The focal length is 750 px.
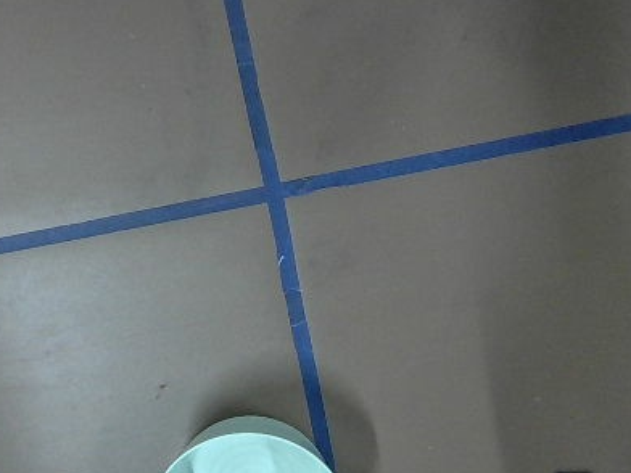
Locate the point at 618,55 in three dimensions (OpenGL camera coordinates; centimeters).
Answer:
(17.1, 10.3, -43.5)

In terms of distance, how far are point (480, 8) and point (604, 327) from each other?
20.8 centimetres

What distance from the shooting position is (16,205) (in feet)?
1.442

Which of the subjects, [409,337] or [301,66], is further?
[409,337]

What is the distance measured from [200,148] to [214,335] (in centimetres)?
11.7

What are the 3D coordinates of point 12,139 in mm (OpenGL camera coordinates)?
(-179, 57, -430)

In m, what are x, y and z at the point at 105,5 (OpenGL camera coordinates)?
(-0.119, 0.131, -0.415)

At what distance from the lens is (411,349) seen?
47.2 cm

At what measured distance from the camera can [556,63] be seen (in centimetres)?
43.4

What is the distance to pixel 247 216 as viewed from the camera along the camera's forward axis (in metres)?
0.448

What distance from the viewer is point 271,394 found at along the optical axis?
1.561 feet

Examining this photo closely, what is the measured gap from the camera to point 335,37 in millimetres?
425

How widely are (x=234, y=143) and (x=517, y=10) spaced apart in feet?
0.579

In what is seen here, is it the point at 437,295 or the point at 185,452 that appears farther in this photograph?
the point at 437,295

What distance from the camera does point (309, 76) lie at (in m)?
0.430

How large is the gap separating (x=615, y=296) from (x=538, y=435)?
0.101m

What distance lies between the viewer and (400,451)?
0.488 metres

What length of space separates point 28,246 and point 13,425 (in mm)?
121

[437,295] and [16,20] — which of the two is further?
[437,295]

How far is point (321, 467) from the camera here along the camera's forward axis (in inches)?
18.32

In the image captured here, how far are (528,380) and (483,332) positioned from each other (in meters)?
0.044
